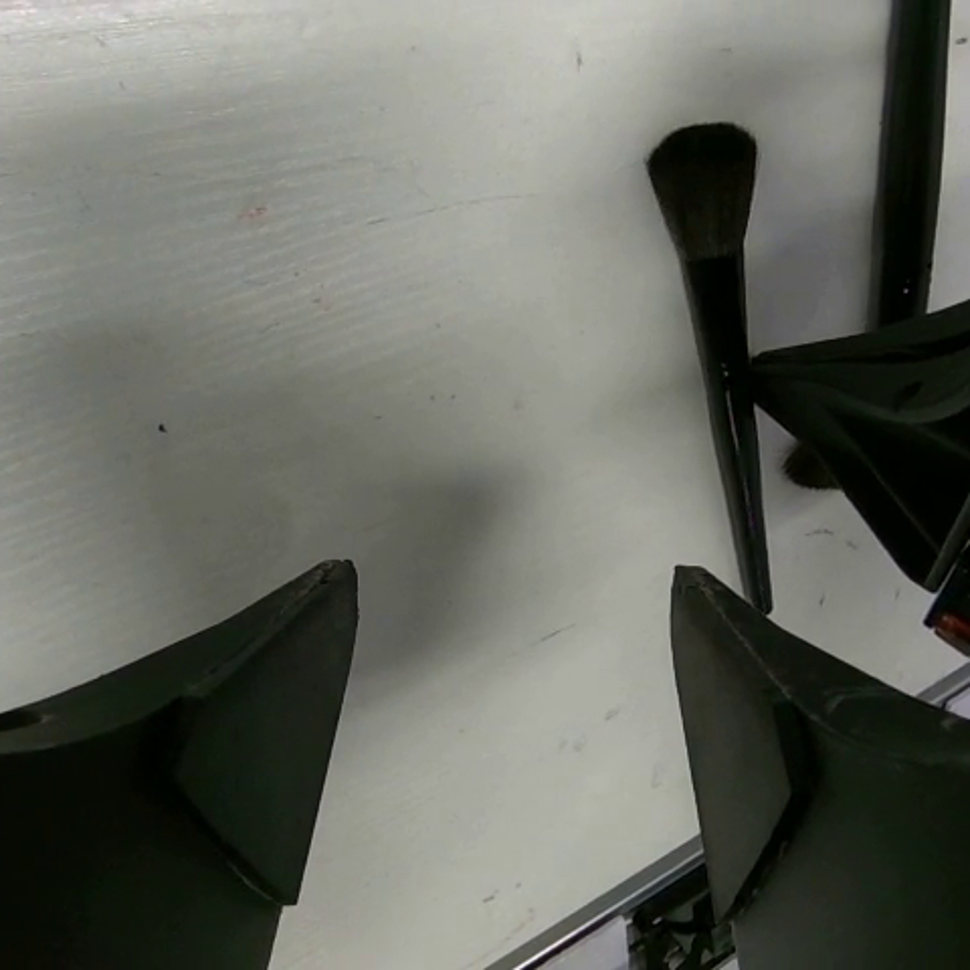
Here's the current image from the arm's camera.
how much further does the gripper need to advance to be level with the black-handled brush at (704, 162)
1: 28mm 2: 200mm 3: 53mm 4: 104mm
4
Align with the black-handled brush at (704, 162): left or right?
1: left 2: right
2
